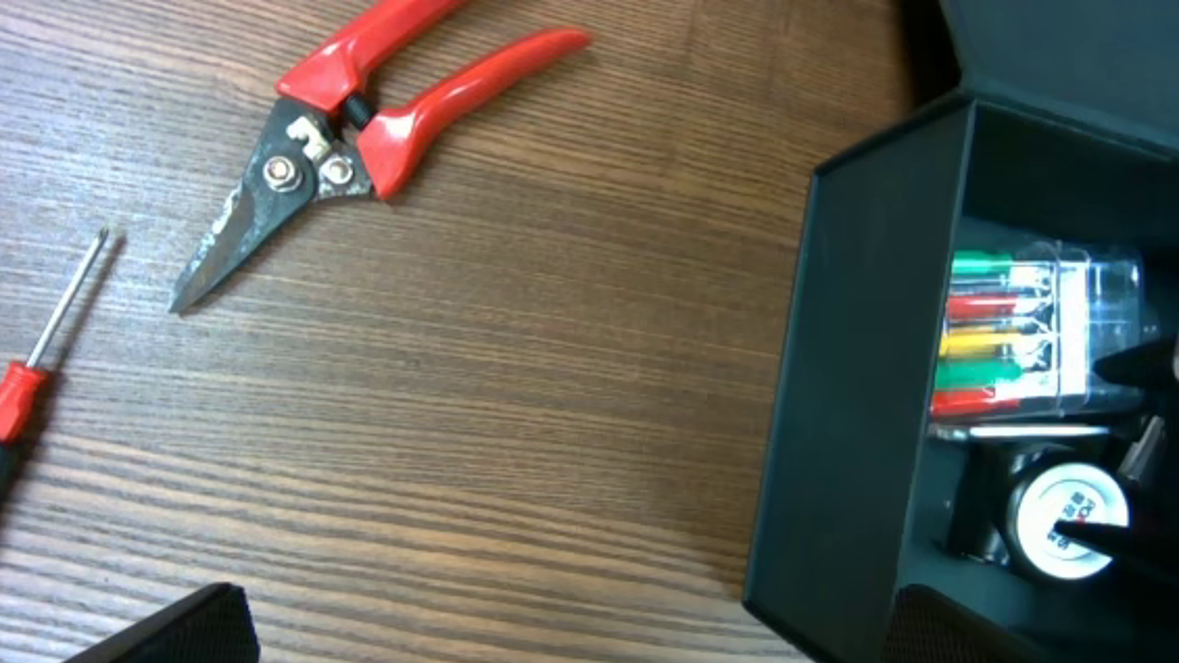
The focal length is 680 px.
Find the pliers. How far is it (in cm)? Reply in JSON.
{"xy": [311, 167], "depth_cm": 22.6}
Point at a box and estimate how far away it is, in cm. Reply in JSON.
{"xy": [1077, 146], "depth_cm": 21.5}
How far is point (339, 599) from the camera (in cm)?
24.0
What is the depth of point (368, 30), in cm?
22.4
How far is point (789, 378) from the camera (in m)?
0.269
